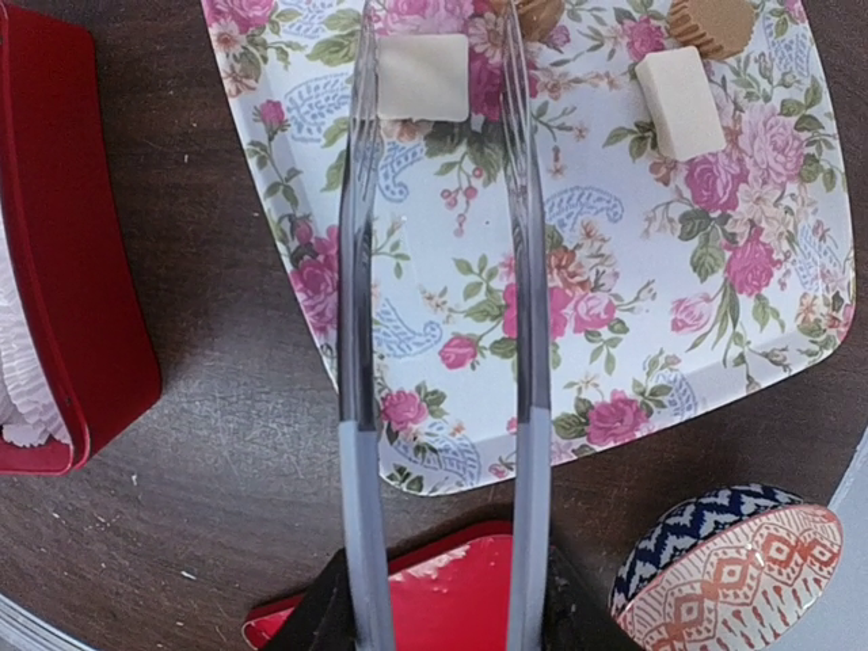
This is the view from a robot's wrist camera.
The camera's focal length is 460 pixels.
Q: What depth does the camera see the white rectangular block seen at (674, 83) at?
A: Its depth is about 0.121 meters.
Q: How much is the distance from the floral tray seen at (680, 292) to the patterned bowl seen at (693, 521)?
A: That's roughly 0.086 meters.
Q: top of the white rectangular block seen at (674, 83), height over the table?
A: It reaches 0.020 meters.
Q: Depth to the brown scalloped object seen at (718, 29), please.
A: Its depth is about 0.111 meters.
